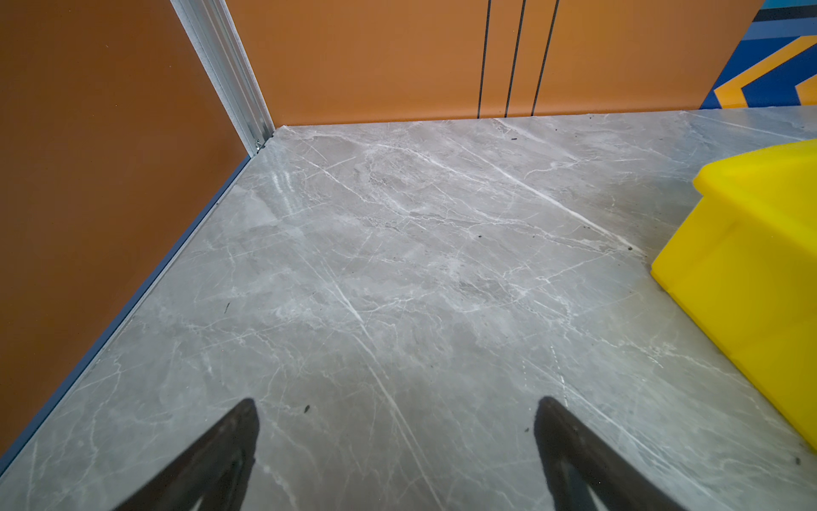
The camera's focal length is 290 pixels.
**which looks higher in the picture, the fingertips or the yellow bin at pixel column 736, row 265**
the yellow bin at pixel column 736, row 265

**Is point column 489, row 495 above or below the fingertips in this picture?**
below

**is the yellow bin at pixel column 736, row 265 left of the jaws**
no

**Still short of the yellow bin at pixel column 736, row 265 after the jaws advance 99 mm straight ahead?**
no

